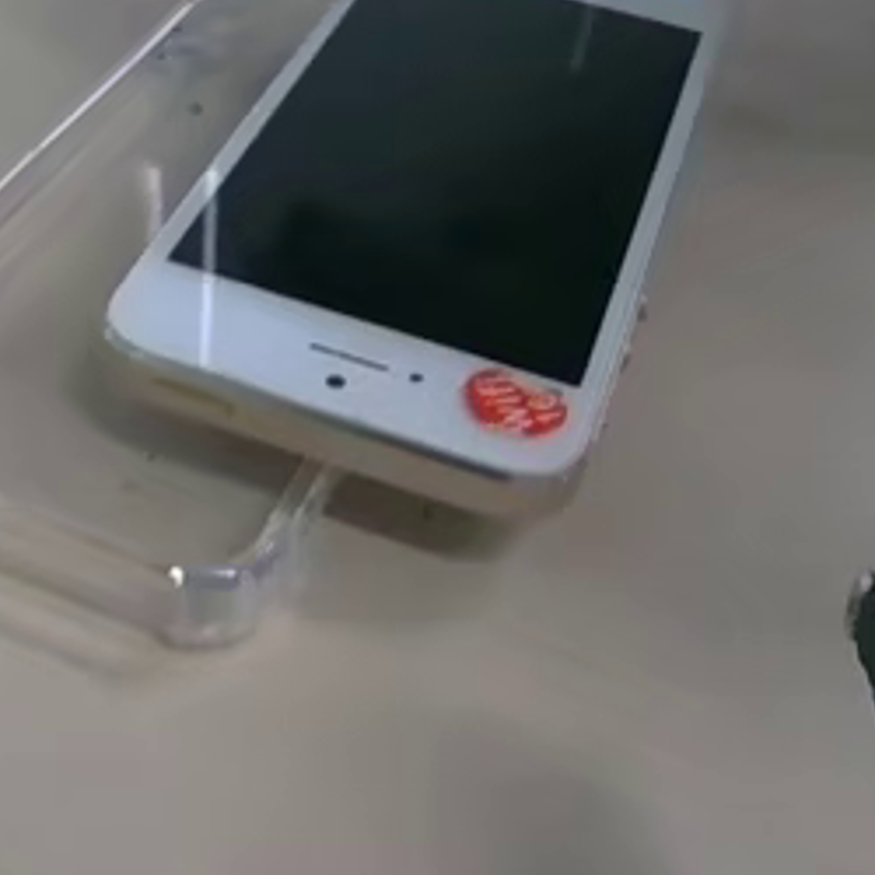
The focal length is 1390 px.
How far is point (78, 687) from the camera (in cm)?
13.0
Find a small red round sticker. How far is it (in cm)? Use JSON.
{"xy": [516, 407], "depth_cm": 14.7}
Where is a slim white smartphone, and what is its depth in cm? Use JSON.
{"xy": [390, 292], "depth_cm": 16.0}
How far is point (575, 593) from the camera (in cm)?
14.3
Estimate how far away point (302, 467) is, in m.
0.152
